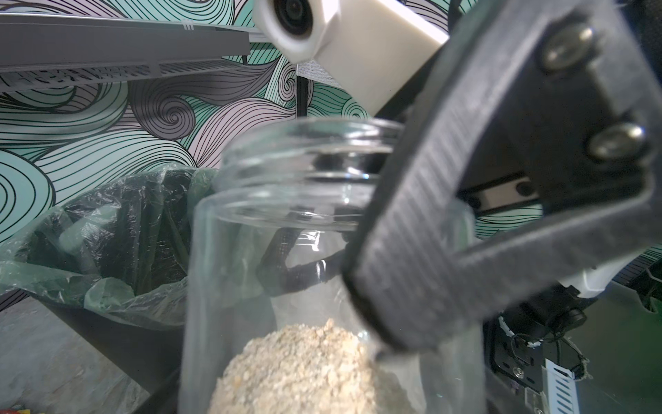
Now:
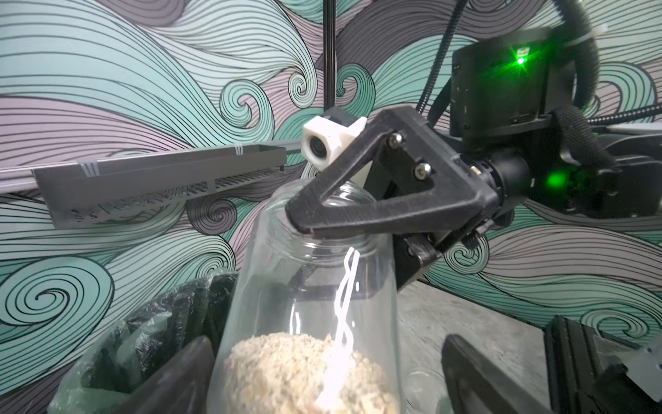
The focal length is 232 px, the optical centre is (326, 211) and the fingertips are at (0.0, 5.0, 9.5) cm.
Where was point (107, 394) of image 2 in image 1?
[49, 270]
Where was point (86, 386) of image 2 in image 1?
[21, 262]
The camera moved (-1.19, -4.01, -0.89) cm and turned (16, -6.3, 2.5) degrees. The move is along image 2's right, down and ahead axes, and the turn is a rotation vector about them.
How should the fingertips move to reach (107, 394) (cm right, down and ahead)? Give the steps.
Match in image 1: (49, 270)
Lens distortion: small, but non-square pixels can throw off triangulation
Depth by eye ≈ 20.0 cm
Right of the camera ≈ -19.0 cm
Down from the camera ≈ 14.8 cm
Offset = (right, down, depth) − fingertips = (-19.0, 14.8, 20.0) − (0.0, 5.0, 9.5) = (-19.0, 9.8, 10.5) cm
If I closed now, would that point be between the fingertips? no
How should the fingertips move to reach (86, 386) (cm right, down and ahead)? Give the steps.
Match in image 1: (21, 262)
Lens distortion: small, but non-square pixels can throw off triangulation
Depth by eye ≈ 20.2 cm
Right of the camera ≈ -21.0 cm
Down from the camera ≈ 14.4 cm
Offset = (right, down, depth) − fingertips = (-21.0, 14.4, 20.2) − (0.0, 5.0, 9.5) = (-21.0, 9.4, 10.7) cm
If I closed now, would that point be between the fingertips? no
